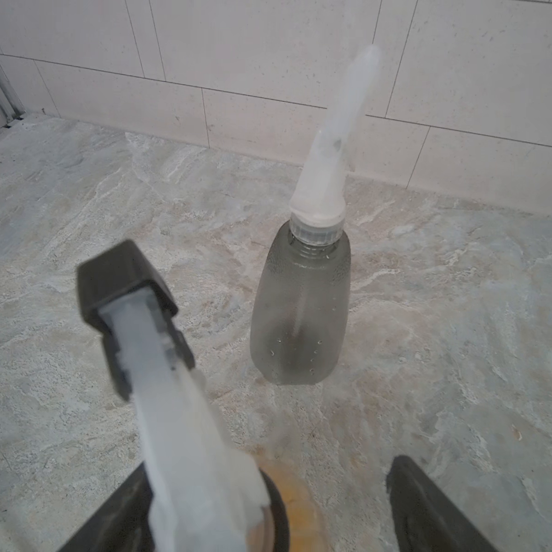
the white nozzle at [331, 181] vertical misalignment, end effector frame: Up by 6.6 centimetres.
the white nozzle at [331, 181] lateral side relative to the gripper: Right.
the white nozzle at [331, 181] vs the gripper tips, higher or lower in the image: Higher.
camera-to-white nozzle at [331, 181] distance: 14.9 centimetres.
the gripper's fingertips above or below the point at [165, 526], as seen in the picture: Above.
